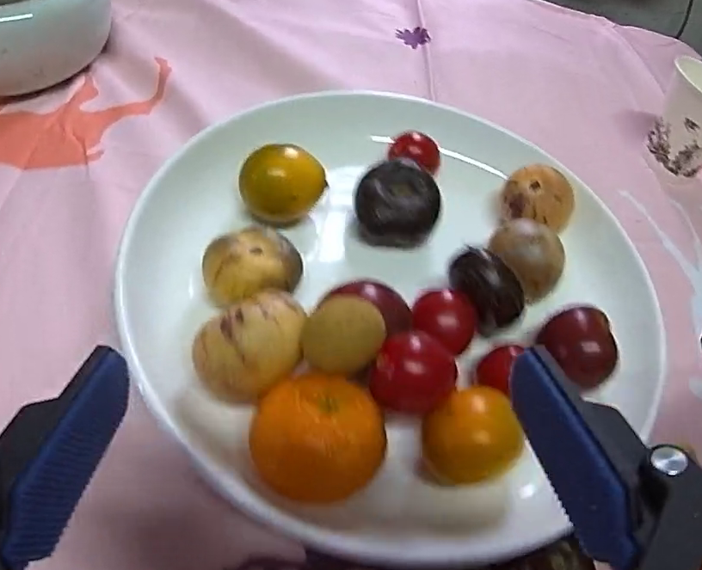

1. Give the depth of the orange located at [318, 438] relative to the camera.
Roughly 16.3cm.
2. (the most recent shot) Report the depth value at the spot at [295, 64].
Roughly 34.6cm.
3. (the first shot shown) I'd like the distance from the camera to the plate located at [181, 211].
Roughly 24.1cm.
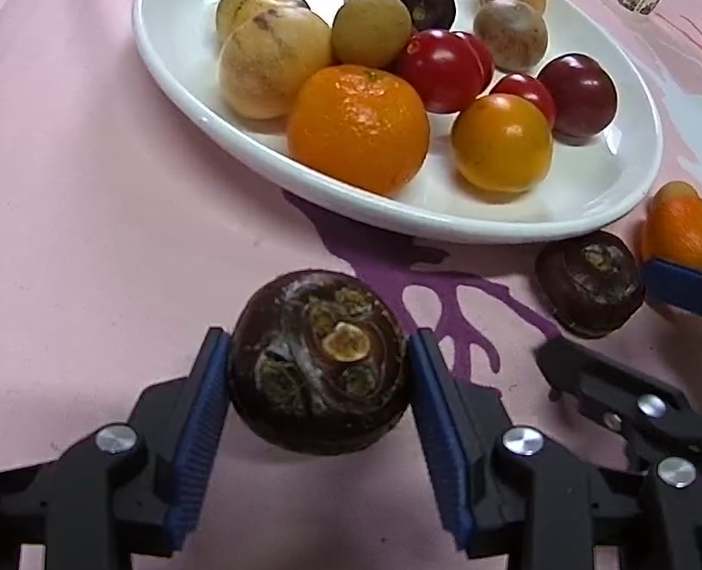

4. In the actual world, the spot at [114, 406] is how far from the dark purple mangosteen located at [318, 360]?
Roughly 6.7cm.
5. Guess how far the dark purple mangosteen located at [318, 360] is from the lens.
Roughly 10.8cm.
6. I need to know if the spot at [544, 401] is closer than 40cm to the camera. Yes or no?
Yes.
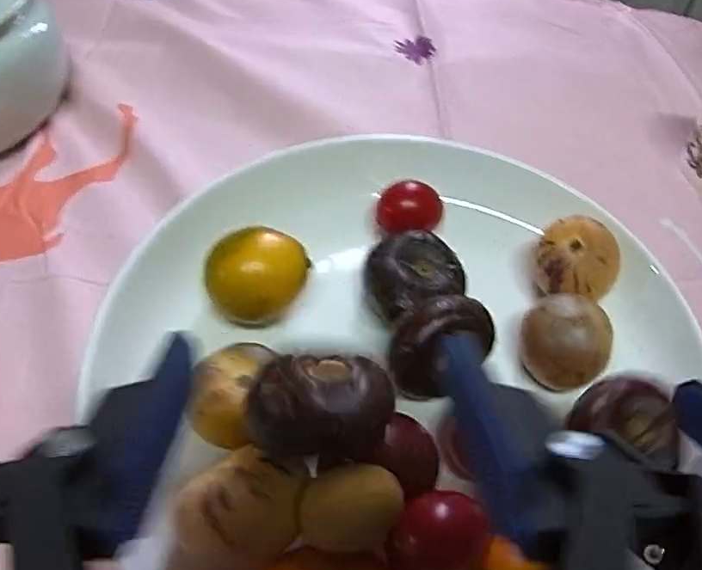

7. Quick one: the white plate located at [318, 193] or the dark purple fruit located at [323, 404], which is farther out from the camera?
The white plate.
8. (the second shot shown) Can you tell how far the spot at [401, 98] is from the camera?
Roughly 16.0cm.
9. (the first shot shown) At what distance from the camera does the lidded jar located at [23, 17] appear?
Roughly 25.4cm.
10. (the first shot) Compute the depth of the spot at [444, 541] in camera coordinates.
Roughly 16.6cm.
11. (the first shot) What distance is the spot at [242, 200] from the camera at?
Roughly 26.2cm.
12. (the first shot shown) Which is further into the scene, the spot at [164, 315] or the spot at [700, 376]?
The spot at [700, 376].
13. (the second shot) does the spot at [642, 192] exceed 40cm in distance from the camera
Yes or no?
No.
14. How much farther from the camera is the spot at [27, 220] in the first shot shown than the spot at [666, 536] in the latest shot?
16.4cm.
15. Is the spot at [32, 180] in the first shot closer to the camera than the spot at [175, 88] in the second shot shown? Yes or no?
No.
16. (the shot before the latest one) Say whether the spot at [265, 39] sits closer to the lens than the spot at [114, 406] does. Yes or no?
No.
